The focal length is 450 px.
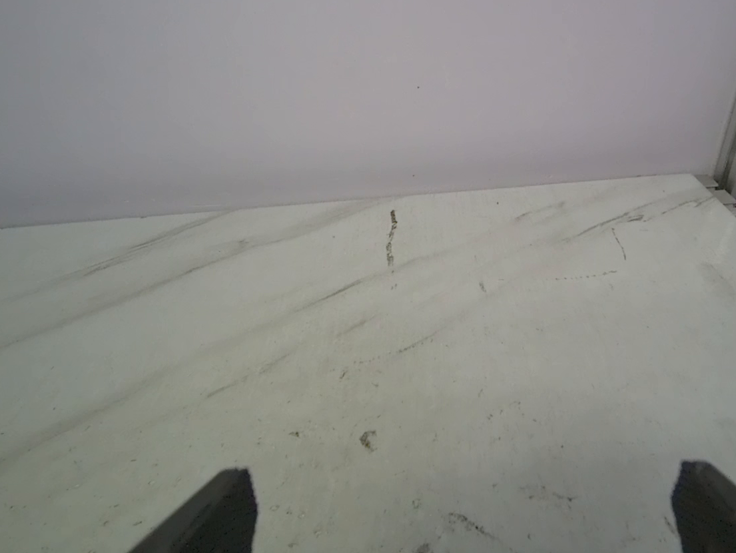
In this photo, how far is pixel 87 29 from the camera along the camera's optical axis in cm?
37.4

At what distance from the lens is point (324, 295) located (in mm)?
318

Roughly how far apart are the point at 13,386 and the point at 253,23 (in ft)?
0.87

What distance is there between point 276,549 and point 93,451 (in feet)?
0.36

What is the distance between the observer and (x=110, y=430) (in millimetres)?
266

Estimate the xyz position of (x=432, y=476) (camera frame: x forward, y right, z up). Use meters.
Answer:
(0.212, 0.032, -0.085)

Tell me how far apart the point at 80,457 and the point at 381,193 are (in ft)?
0.92

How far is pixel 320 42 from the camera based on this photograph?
0.36 metres

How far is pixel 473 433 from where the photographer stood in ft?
0.73

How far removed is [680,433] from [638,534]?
5.5cm

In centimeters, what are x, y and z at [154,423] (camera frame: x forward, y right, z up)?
(26.4, -10.5, -6.8)

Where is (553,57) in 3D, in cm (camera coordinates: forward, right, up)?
(34.1, 15.6, 17.2)

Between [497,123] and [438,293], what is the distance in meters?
0.17

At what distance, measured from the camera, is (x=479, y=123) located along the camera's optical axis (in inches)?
15.01

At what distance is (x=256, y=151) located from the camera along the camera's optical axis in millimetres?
420

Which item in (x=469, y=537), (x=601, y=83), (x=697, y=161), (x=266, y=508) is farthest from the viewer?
(x=697, y=161)

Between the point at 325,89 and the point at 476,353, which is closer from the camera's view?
the point at 476,353

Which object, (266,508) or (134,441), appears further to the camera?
(134,441)

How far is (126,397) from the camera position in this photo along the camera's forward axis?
0.28 m

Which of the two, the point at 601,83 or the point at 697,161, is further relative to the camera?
the point at 697,161

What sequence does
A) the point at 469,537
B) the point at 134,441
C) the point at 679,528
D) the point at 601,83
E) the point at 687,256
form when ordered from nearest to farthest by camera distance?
the point at 679,528 < the point at 469,537 < the point at 134,441 < the point at 687,256 < the point at 601,83

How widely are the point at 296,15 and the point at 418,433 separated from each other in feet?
0.98

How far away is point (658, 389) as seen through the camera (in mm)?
218
